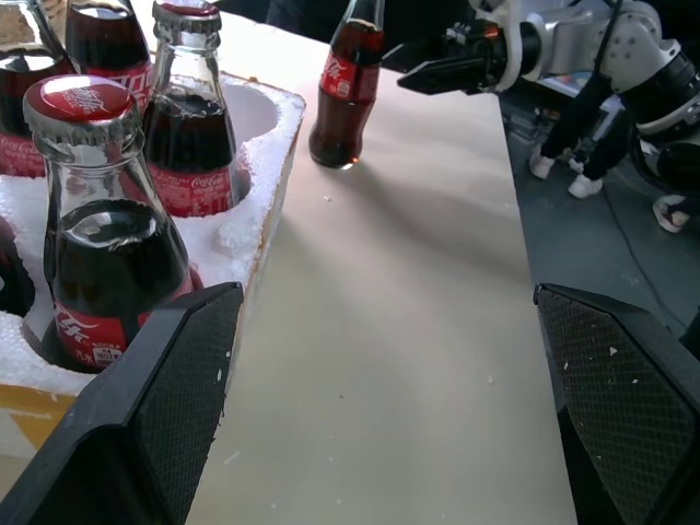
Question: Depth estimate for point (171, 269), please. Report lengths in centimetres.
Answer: 15.6 centimetres

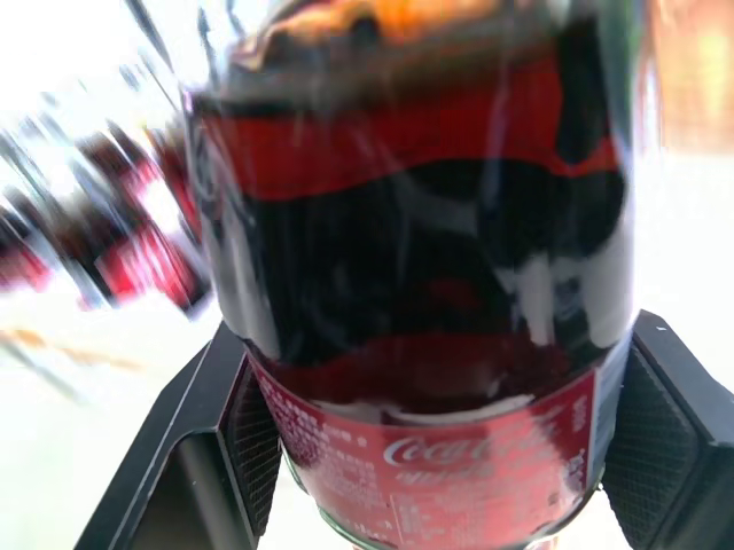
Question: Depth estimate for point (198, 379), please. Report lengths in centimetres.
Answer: 6.5 centimetres

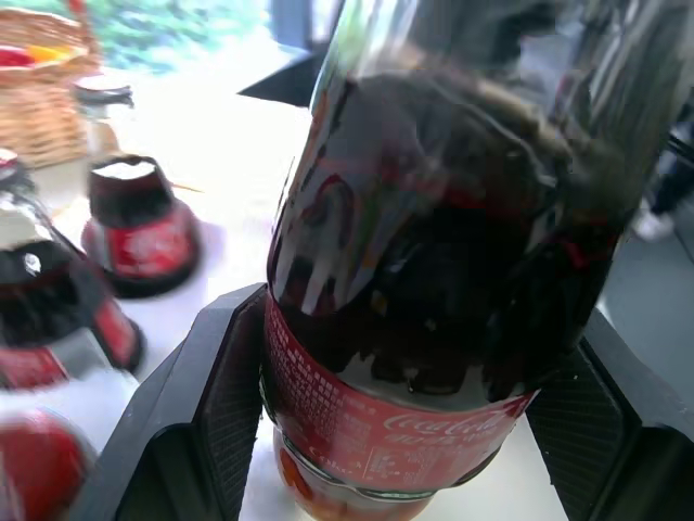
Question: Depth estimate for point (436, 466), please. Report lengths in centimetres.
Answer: 6.8 centimetres

